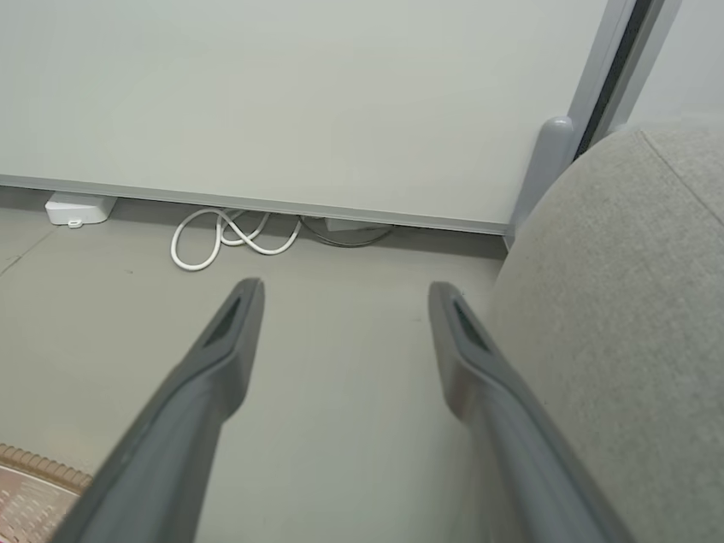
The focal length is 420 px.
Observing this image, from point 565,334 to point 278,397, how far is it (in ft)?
1.108

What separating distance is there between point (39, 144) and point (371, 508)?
67.4 centimetres

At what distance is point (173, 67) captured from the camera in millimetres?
513

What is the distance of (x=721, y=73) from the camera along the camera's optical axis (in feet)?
1.528

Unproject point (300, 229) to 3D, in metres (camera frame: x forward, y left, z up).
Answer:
(0.705, 0.106, 0.071)

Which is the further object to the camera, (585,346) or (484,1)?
(484,1)

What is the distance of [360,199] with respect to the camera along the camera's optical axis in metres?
0.616

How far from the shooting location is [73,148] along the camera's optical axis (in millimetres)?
598

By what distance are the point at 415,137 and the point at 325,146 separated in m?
0.122

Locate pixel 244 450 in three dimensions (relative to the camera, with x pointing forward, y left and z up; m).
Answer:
(0.419, 0.120, -0.181)

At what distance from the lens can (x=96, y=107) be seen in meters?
0.554

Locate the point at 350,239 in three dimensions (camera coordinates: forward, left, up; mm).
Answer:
(691, 22, 52)

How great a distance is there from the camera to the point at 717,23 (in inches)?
17.11

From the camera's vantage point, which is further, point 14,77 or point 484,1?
point 14,77

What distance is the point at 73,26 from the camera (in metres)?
0.489

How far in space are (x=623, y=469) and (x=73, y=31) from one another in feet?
2.220

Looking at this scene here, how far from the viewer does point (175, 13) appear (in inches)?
18.61

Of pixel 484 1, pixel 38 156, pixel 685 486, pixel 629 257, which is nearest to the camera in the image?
pixel 685 486

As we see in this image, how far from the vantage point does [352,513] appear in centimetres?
38.2

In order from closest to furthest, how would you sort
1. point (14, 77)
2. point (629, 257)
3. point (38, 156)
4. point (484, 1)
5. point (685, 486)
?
point (685, 486)
point (629, 257)
point (484, 1)
point (14, 77)
point (38, 156)

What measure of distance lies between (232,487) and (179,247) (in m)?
0.395

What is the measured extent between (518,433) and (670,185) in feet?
0.636

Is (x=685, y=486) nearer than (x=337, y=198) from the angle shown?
Yes
